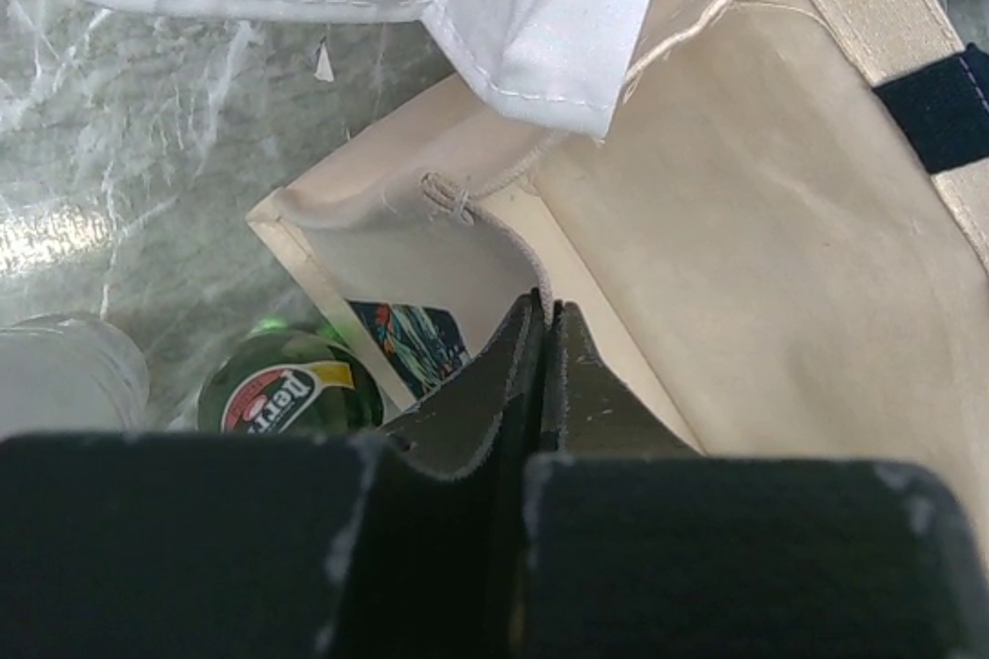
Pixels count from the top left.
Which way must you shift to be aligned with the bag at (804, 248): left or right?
Right
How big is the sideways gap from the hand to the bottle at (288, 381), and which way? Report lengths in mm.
Left 93 mm
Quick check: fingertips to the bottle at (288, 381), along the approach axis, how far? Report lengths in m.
0.031 m
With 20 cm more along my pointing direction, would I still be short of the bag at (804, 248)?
No
